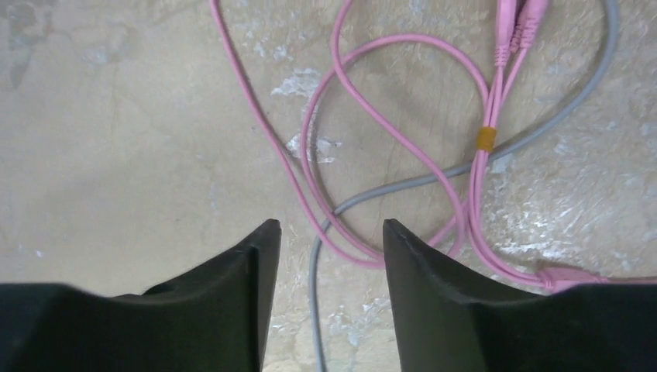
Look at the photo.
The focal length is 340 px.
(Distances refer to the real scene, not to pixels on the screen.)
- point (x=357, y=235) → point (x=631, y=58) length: 17 centimetres.
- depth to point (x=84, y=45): 24 centimetres.
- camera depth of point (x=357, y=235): 22 centimetres.
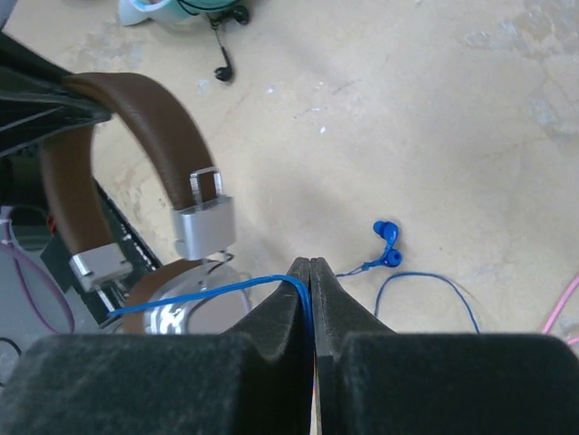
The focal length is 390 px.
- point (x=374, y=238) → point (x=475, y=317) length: 11 centimetres.
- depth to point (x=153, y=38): 46 centimetres.
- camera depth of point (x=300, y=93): 38 centimetres.
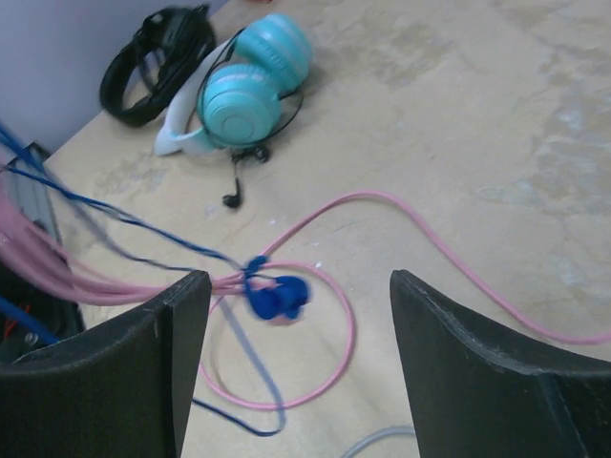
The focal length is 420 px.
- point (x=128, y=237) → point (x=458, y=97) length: 38 centimetres.
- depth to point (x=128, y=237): 48 centimetres.
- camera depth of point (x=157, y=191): 50 centimetres.
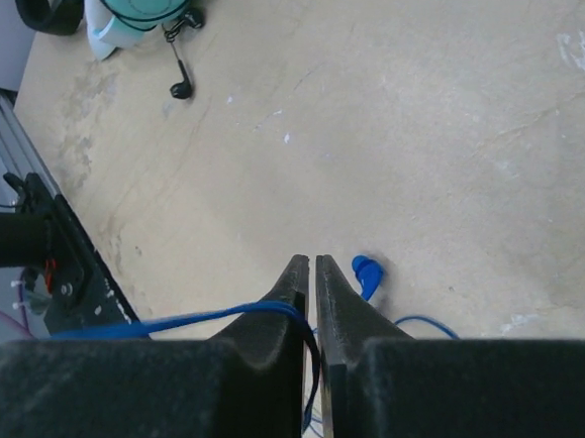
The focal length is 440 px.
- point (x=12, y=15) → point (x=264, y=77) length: 50 centimetres.
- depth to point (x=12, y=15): 62 centimetres.
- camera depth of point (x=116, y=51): 47 centimetres.
